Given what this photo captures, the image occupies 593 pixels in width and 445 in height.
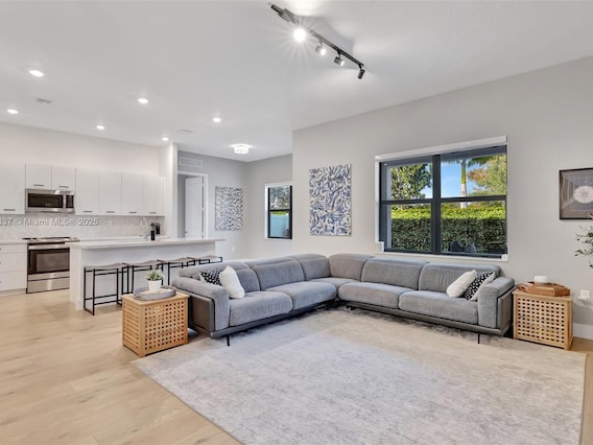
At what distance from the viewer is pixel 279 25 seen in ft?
10.1

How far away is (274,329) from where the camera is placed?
399 centimetres

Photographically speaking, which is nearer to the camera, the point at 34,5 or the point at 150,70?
the point at 34,5

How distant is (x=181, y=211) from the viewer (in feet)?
31.5

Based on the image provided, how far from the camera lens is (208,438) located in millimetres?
2027

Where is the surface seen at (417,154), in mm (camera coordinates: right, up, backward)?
(1734, 984, -4955)

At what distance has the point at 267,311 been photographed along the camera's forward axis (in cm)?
385

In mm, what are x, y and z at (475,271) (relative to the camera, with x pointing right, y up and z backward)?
(2096, -568, -4031)

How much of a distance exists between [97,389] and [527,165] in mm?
4825

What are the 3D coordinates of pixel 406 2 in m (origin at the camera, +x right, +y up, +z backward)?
(0.88, 1.75, -2.75)

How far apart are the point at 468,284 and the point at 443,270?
471mm

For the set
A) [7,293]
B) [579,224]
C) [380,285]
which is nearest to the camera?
[579,224]

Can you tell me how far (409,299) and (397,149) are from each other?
2308 millimetres

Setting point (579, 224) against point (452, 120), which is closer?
point (579, 224)

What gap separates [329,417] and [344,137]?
458cm

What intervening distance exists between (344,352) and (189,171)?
21.4ft

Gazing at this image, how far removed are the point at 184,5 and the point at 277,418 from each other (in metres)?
3.16

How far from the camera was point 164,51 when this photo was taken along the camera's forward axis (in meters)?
3.54

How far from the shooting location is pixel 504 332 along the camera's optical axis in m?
3.56

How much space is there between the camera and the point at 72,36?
3.24 meters

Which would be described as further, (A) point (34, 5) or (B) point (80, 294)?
(B) point (80, 294)

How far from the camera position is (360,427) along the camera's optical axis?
211 cm

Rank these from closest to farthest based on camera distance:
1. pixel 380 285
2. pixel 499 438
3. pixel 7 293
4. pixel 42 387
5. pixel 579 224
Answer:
pixel 499 438
pixel 42 387
pixel 579 224
pixel 380 285
pixel 7 293
